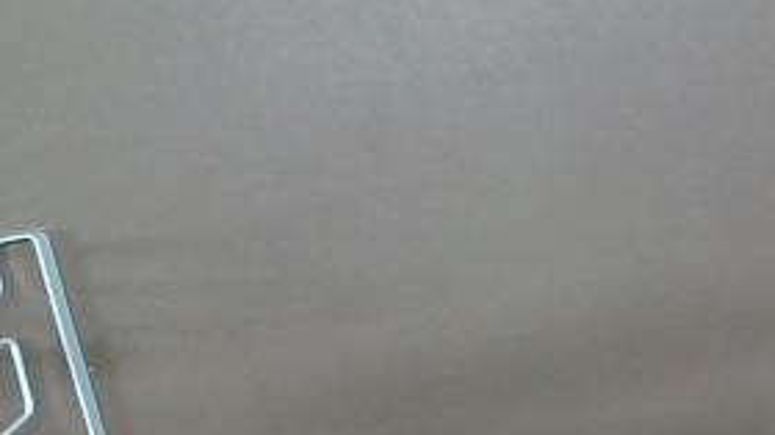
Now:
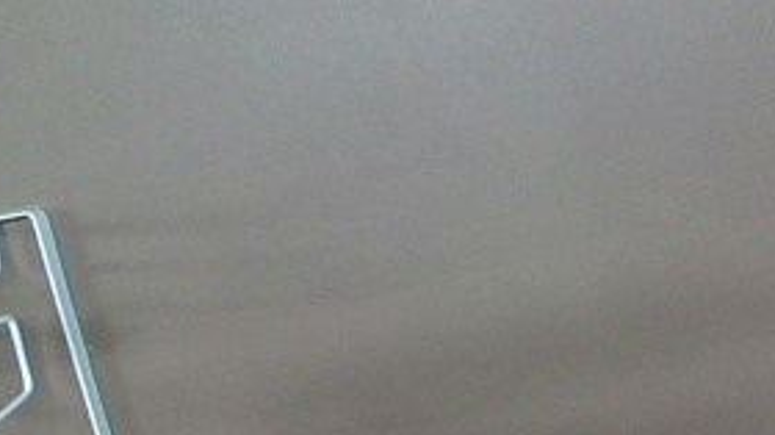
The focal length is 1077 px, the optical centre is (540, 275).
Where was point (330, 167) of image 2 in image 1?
[330, 189]
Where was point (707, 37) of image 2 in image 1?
[703, 59]
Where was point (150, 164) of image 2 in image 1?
[151, 187]
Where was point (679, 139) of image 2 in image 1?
[676, 160]
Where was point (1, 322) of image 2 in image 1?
[2, 344]
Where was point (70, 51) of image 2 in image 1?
[72, 75]
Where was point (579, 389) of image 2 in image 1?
[578, 409]
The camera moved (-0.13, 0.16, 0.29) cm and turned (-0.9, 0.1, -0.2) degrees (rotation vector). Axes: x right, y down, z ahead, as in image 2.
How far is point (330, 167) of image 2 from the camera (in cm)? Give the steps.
In image 1: (330, 189)
Lens distortion: small
Corrected for the turn = (330, 189) rotated by (0.9, -0.1, 0.2) degrees = (328, 171)
Disparity in y = 171 - 167 = 4 px, too small to triangulate
Depth: about 56.1 cm
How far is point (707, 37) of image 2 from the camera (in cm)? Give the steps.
In image 1: (703, 59)
Lens distortion: small
Corrected for the turn = (703, 59) rotated by (0.9, -0.1, 0.2) degrees = (702, 42)
Disparity in x = 702 - 707 = -5 px, too small to triangulate
Depth: about 55.1 cm
